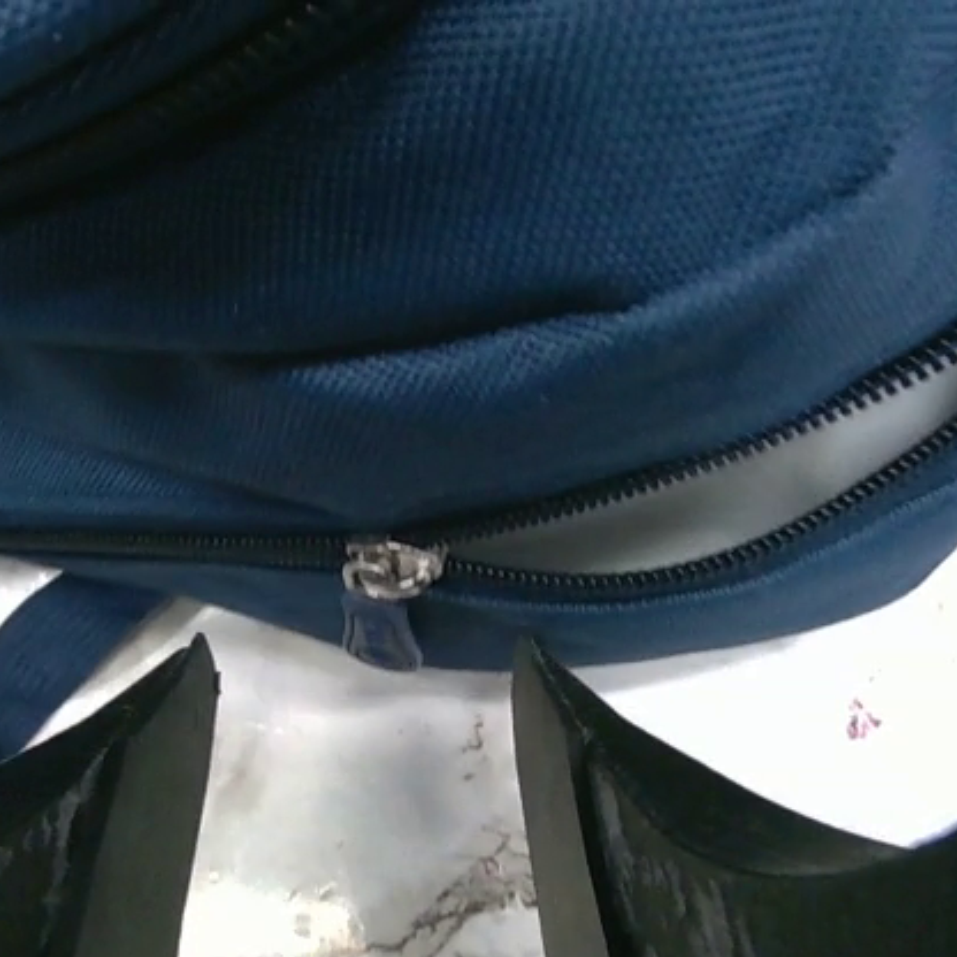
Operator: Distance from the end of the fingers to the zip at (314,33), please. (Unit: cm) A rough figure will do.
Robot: 10 centimetres
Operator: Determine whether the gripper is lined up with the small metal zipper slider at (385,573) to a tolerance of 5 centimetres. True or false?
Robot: True
